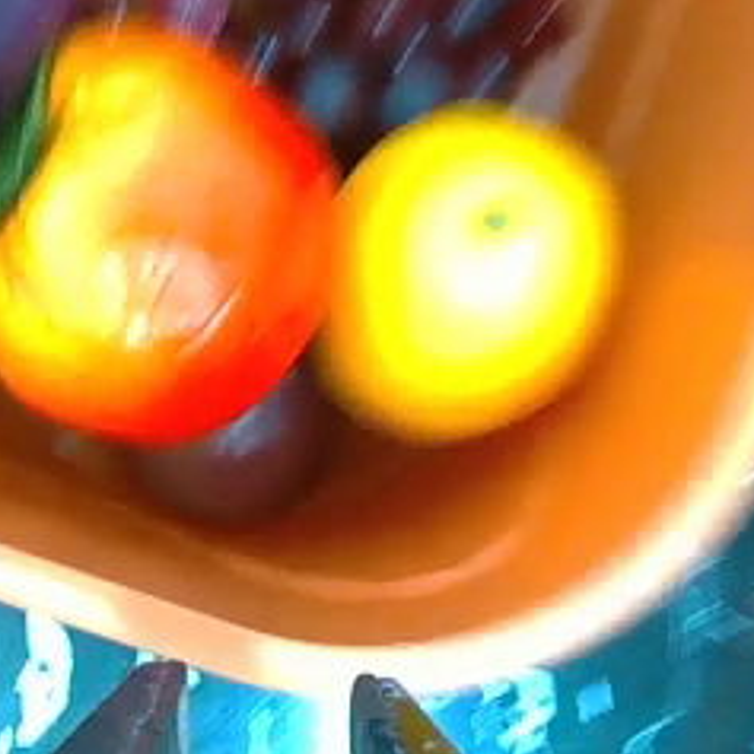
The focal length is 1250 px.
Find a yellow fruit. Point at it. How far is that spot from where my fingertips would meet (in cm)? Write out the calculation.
Where the fingertips would meet: pixel (268, 704), depth ~ 14.9 cm
Yellow fruit: pixel (481, 214), depth ~ 23.9 cm
Ahead = object depth - fingertip depth = 23.9 - 14.9 = 9.0 cm
Right of the fingertips ~ 4.0 cm
Down from the fingertips ~ -8.3 cm
Straight-line distance = sqrt(ahead**2 + right**2 + down**2) = sqrt(9.0**2 + 4.0**2 + (-8.3)**2) = 12.9 cm
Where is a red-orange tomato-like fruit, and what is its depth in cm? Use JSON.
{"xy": [157, 275], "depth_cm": 22.0}
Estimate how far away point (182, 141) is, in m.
0.228
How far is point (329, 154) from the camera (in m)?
0.286
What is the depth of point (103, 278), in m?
0.219
